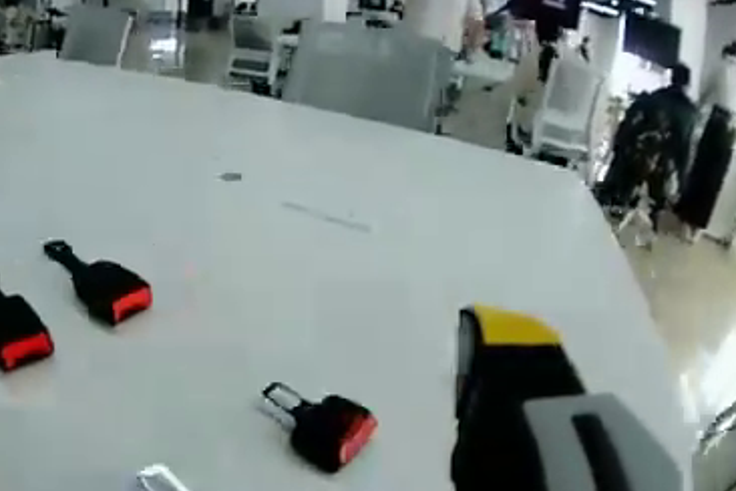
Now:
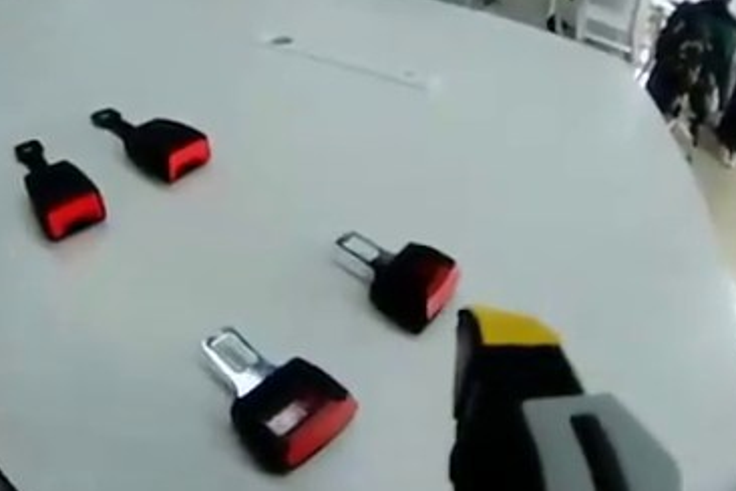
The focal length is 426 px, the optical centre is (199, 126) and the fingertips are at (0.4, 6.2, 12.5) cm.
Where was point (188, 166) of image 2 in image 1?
[131, 310]
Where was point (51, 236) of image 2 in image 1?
[2, 366]
